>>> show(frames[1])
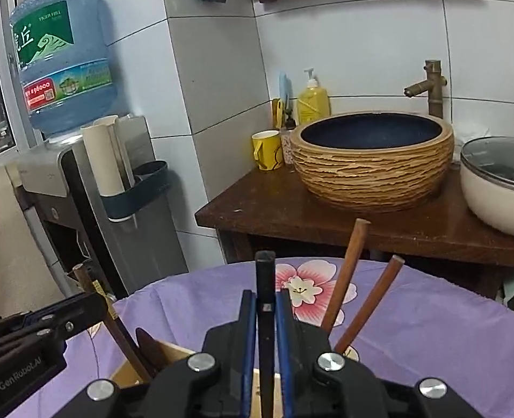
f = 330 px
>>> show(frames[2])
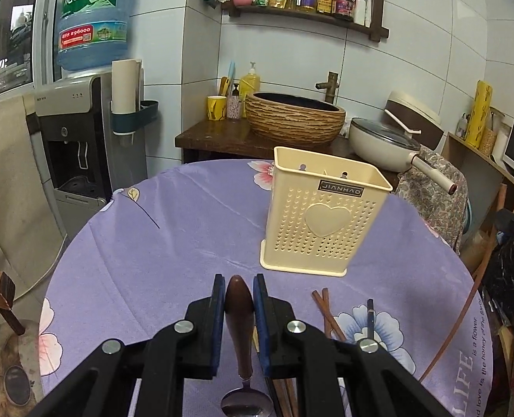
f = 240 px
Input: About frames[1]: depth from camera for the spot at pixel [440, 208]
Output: 0.616 meters
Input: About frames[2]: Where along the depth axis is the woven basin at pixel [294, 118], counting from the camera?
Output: 0.713 meters
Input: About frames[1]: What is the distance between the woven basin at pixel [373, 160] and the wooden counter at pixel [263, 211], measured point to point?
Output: 0.288 meters
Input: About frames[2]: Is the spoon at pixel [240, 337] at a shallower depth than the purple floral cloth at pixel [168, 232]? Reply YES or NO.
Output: YES
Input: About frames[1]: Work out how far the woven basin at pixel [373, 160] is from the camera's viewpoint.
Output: 0.565 meters
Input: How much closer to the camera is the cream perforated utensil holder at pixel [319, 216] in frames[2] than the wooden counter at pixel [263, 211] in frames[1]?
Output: 0.482 meters
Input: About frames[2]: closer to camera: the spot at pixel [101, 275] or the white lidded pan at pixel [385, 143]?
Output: the spot at pixel [101, 275]
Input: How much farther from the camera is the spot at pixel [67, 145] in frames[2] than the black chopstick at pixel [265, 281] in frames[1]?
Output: 0.487 meters
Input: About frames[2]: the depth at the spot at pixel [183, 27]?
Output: 0.604 meters
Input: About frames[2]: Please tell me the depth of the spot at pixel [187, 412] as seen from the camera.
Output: 0.155 meters
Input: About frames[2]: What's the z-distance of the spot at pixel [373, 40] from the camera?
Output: 0.811 meters
